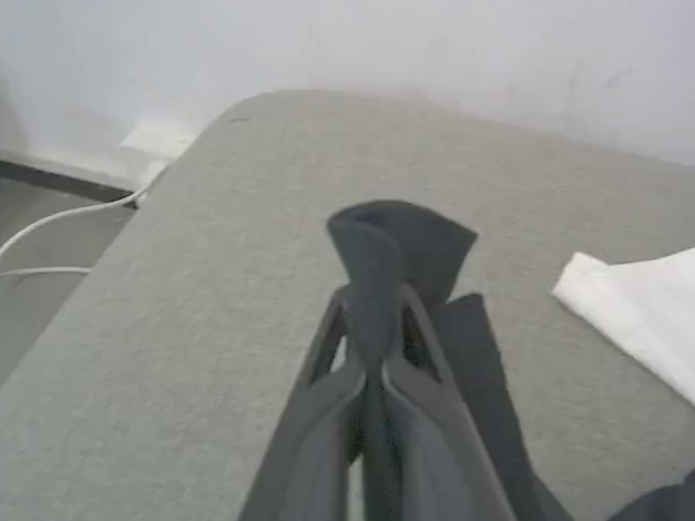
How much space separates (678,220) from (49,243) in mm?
829

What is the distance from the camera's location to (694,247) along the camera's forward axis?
0.318 meters

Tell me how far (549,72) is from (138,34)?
46.8cm

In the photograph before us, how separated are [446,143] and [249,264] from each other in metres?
0.184

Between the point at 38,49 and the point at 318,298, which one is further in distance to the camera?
the point at 38,49

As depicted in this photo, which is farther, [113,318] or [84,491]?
[113,318]

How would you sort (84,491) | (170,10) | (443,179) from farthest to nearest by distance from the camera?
(170,10), (443,179), (84,491)

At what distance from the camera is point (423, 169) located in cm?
39.0

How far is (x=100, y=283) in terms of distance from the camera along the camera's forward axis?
33.6cm

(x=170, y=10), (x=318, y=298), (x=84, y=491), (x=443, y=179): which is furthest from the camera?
(x=170, y=10)

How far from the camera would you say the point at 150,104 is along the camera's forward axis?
0.716 metres

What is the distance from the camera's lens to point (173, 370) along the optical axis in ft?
0.927

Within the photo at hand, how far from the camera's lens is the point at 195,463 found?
0.251 m

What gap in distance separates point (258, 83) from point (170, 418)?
18.32 inches

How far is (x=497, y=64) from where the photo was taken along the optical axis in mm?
532

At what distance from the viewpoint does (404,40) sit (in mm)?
542

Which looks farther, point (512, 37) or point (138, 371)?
point (512, 37)

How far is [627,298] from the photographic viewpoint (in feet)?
0.923

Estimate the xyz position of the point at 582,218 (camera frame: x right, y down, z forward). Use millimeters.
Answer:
(157, -27, 356)

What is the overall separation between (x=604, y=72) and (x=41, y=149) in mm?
799

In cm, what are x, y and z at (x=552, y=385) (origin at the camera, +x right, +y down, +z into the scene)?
(10.1, 6.2, 26.7)

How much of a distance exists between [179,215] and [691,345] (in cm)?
31.5

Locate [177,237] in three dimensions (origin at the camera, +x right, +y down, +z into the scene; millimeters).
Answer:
(-107, -14, 355)
